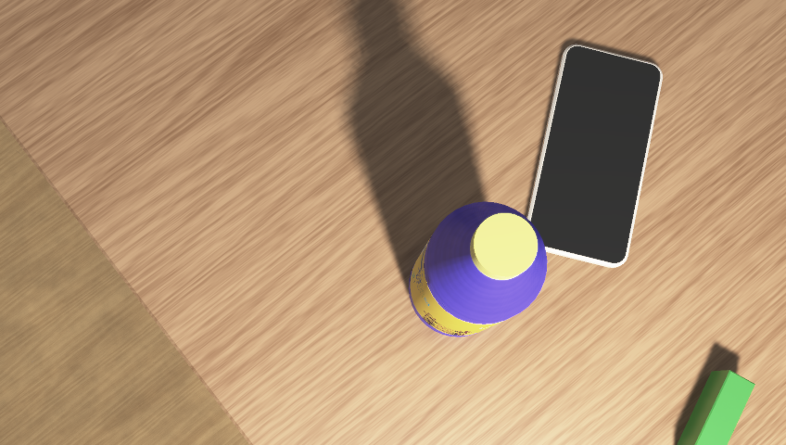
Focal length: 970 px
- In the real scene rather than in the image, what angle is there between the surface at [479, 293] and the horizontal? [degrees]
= 63
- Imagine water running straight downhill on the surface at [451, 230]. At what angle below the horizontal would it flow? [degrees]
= 63
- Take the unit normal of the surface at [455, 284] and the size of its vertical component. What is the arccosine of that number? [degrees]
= 63
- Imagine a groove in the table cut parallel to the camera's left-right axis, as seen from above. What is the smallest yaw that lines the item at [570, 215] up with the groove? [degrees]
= 77
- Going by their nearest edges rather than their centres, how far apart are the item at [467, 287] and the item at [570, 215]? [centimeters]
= 2.3
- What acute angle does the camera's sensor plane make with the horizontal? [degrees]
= 11
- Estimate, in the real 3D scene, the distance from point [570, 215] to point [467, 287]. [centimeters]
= 17.5
